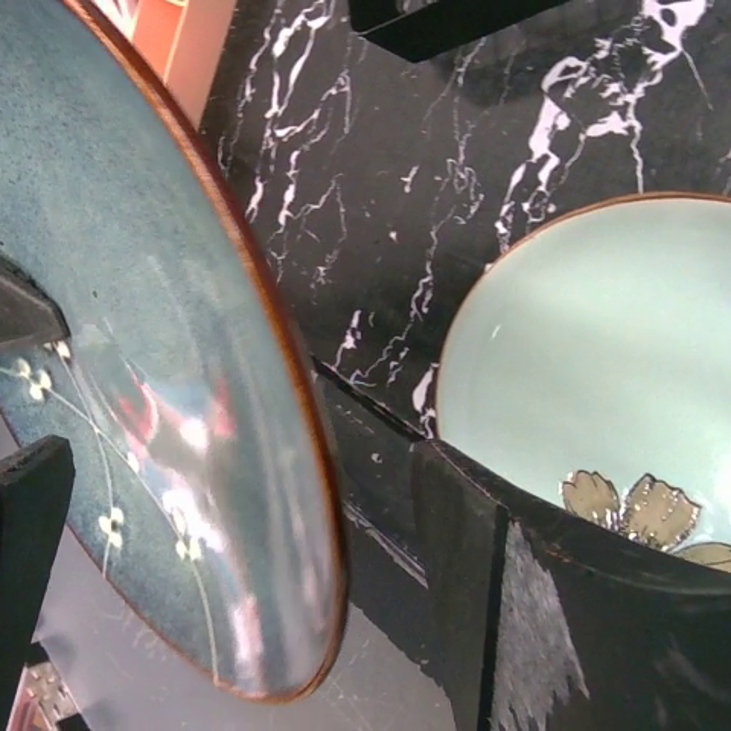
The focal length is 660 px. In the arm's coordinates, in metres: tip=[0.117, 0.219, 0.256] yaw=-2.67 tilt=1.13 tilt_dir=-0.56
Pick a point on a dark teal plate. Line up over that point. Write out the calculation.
Dark teal plate: pixel (63, 166)
Going straight down, the gripper lands at: (252, 448)
Gap right in the picture ≈ -0.049 m
Gap up in the picture ≈ 0.072 m
Picture right, in the arm's axes = (cos(yaw), sin(yaw)) = (cos(-2.67), sin(-2.67)) = (-0.891, -0.454)
Picture up, in the arm's axes = (-sin(yaw), cos(yaw)) = (0.454, -0.891)
Move = gap right × picture right + gap up × picture up = -0.049 × (-0.891, -0.454) + 0.072 × (0.454, -0.891) = (0.076, -0.042) m
New position = tip + move = (0.117, 0.219) + (0.076, -0.042) = (0.193, 0.177) m
Length of the move = √(0.076² + (-0.042)²) = 0.087 m
Already lined up (within 0.02 m)? 0.087 ≥ 0.02, so no
